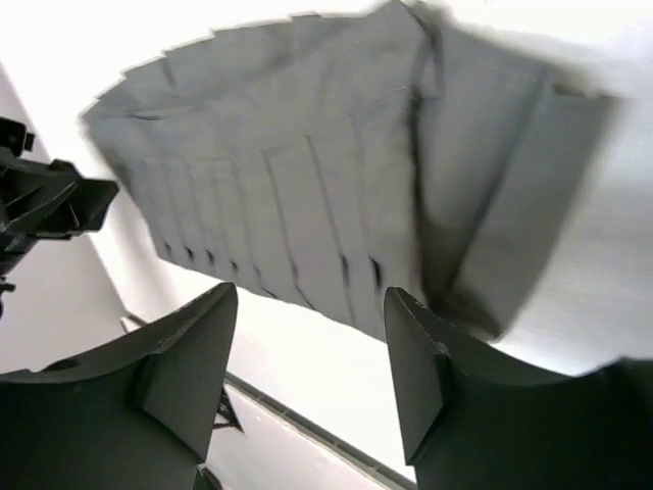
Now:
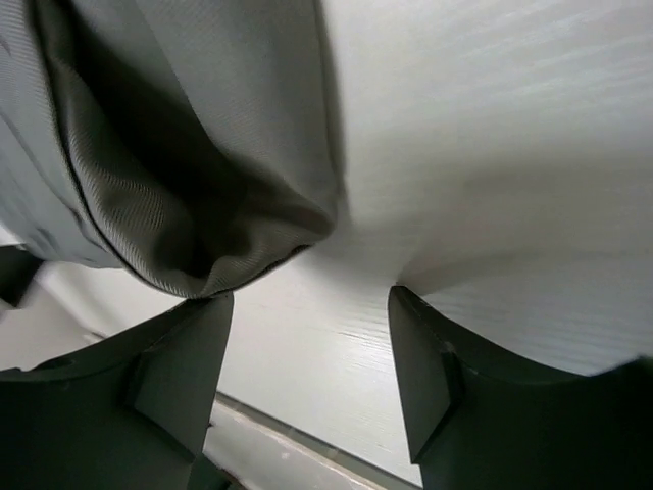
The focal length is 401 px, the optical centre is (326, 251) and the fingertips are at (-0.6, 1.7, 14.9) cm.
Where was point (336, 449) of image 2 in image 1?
[376, 466]
